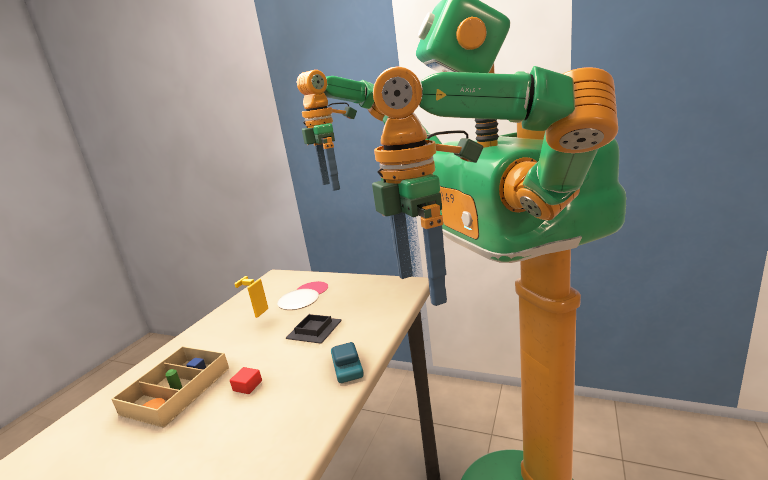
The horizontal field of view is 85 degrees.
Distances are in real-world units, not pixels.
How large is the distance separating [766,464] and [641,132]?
1.168m

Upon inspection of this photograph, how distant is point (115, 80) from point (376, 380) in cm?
212.1

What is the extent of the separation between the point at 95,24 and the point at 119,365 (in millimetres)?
1847

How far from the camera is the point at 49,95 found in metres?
2.250

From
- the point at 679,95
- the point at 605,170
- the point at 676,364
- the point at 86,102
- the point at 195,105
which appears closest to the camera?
the point at 605,170

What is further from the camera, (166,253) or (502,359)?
(166,253)

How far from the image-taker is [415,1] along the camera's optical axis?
1450 mm

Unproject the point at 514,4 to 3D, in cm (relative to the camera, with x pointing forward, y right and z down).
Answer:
(134.3, 41.9, -75.6)

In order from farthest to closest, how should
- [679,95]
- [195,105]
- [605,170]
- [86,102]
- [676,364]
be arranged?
[86,102] → [195,105] → [676,364] → [679,95] → [605,170]

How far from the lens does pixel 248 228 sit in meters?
2.131

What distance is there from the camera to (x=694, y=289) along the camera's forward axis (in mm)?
1451

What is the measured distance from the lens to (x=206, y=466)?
2.270 feet

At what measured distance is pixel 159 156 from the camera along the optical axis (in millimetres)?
2181

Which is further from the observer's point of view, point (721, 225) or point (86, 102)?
point (86, 102)

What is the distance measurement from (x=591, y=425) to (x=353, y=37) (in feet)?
5.712

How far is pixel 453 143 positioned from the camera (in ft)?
2.864

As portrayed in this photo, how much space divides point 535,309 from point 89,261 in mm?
2547

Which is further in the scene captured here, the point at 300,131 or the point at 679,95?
the point at 300,131

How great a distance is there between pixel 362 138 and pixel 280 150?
0.415m

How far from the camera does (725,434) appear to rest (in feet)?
4.932

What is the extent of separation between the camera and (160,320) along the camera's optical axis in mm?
2715

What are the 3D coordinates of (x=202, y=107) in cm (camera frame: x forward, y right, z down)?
(196.1, -85.0, -62.1)

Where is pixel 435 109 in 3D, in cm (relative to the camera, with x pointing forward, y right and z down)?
(43.8, 5.4, -13.7)
